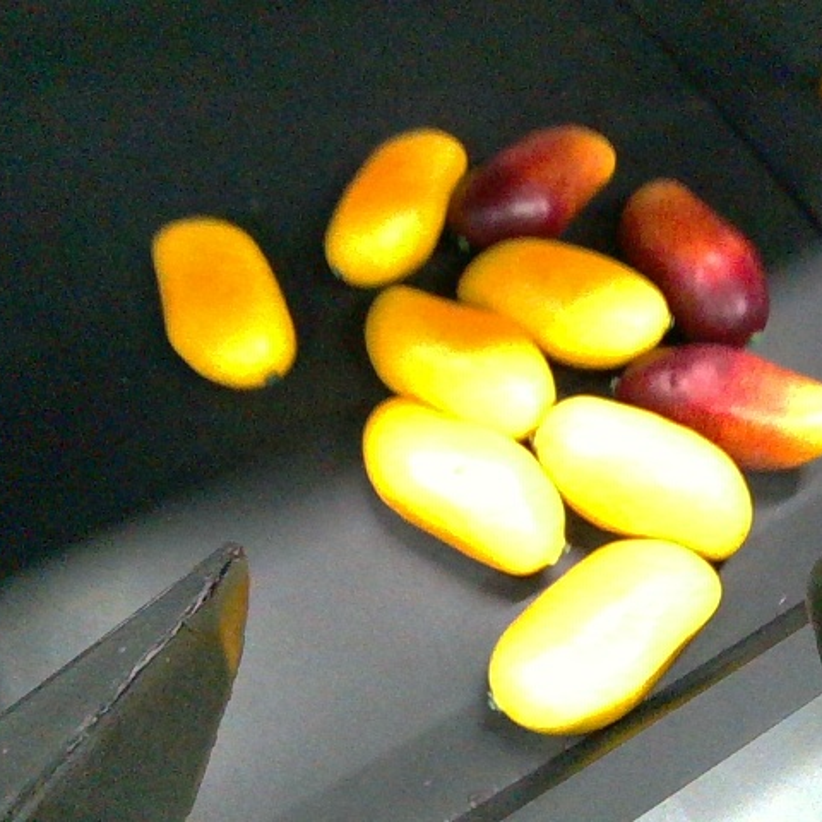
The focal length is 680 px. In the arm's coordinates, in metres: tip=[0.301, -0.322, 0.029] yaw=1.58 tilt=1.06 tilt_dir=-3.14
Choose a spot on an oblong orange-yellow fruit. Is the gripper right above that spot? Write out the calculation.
Oblong orange-yellow fruit: pixel (225, 309)
Where the gripper would land: (473, 741)
Offset right in the picture ~ -0.136 m
Offset up in the picture ~ 0.200 m
Picture right, in the arm's axes = (cos(yaw), sin(yaw)) = (cos(1.58), sin(1.58)) = (-0.009, 1.000)
Picture up, in the arm's axes = (-sin(yaw), cos(yaw)) = (-1.000, -0.009)
Move = offset right * picture right + offset up * picture up = -0.136 * (-0.009, 1.000) + 0.200 * (-1.000, -0.009) = (-0.199, -0.138) m
Goal = tip + move = (0.301, -0.322) + (-0.199, -0.138) = (0.102, -0.460) m
Distance to move = sqrt((-0.199)**2 + (-0.138)**2) = 0.242 m
Lined up (within 0.02 m)? 0.242 >= 0.02, so no
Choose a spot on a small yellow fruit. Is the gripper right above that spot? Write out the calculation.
Small yellow fruit: pixel (598, 637)
Where the gripper would land: (473, 741)
Offset right in the picture ~ 0.052 m
Offset up in the picture ~ 0.038 m
Picture right, in the arm's axes = (cos(yaw), sin(yaw)) = (cos(1.58), sin(1.58)) = (-0.009, 1.000)
Picture up, in the arm's axes = (-sin(yaw), cos(yaw)) = (-1.000, -0.009)
Move = offset right * picture right + offset up * picture up = 0.052 * (-0.009, 1.000) + 0.038 * (-1.000, -0.009) = (-0.038, 0.052) m
Goal = tip + move = (0.301, -0.322) + (-0.038, 0.052) = (0.263, -0.270) m
Distance to move = sqrt((-0.038)**2 + 0.052**2) = 0.064 m
Lined up (within 0.02 m)? 0.064 >= 0.02, so no
